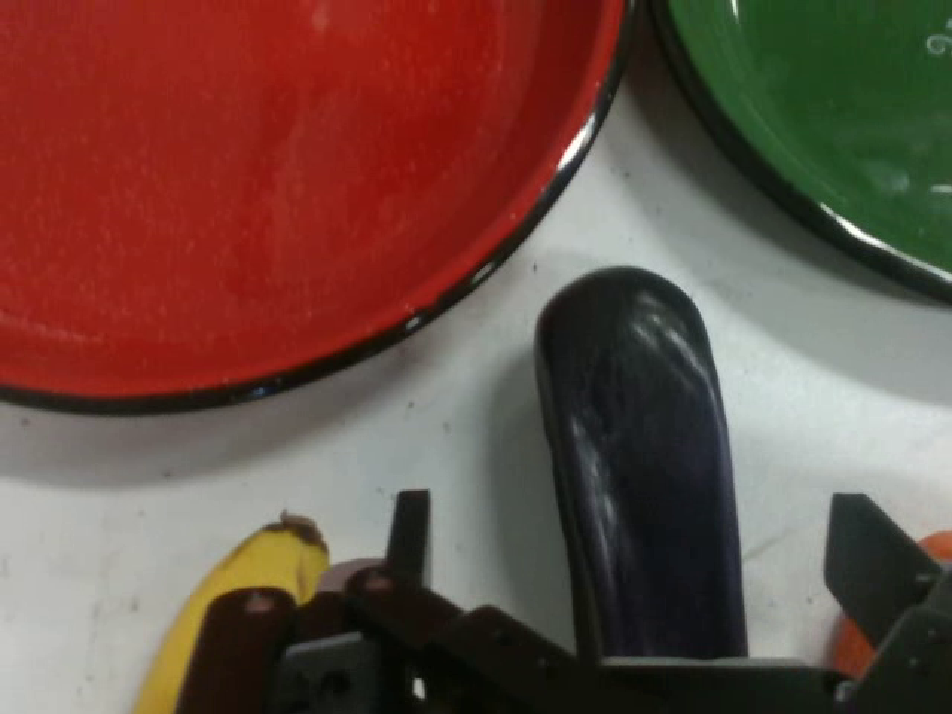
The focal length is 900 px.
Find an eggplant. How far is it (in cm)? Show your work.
Location: (641, 433)
Edge pixels: (556, 480), (731, 454)
Apparent span = √((731 − 556)² + (480 − 454)²) = 177 px
Physical span ≈ 3.7 cm
Distance from the camera = focal length × physical span ÷ apparent span = 900 × 3.7 ÷ 177 = 18.8 cm
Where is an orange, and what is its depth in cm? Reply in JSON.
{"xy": [851, 646], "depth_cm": 21.0}
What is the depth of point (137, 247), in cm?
24.5
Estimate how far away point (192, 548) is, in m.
0.229
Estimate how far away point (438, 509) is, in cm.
22.8
